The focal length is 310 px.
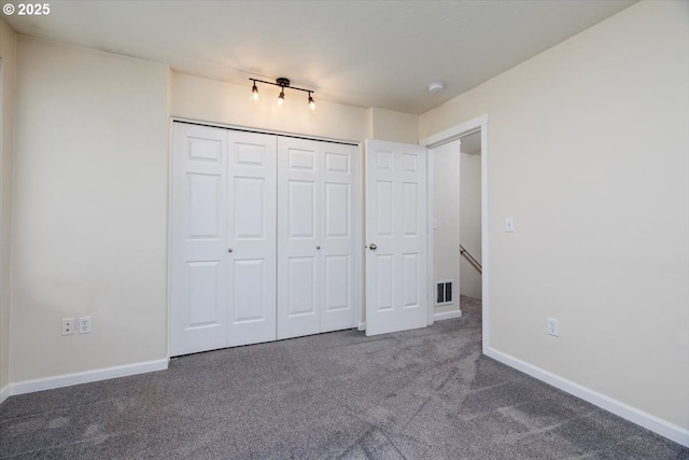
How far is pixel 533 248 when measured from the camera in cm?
243

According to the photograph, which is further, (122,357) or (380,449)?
(122,357)

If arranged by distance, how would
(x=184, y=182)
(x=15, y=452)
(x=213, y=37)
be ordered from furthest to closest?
1. (x=184, y=182)
2. (x=213, y=37)
3. (x=15, y=452)

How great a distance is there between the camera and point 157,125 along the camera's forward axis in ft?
8.25

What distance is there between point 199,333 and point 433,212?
9.48 ft

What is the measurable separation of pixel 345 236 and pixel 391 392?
5.56 ft

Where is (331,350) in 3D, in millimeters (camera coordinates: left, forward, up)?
(124, 2867, -1110)

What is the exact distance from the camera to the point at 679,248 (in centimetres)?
167

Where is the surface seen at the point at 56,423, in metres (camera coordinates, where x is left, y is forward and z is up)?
(1.66, 1.79, -1.12)

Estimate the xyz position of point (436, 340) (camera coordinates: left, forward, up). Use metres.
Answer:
(-0.92, 3.13, -1.11)

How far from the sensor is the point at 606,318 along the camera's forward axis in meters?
1.97

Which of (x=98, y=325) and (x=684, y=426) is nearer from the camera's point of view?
(x=684, y=426)

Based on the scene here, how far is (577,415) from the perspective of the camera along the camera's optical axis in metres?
1.88

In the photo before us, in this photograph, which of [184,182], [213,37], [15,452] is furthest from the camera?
[184,182]

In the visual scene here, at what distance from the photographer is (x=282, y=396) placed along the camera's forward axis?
6.82 ft

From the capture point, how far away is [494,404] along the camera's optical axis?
6.52 feet

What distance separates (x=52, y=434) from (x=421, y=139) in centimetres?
385

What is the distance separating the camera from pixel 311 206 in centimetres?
327

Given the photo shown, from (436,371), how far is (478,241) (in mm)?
3691

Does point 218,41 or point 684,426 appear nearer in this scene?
point 684,426

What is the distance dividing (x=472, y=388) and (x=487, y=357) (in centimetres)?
66

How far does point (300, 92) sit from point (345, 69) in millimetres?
659

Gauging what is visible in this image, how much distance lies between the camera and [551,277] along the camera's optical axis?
2.30 metres
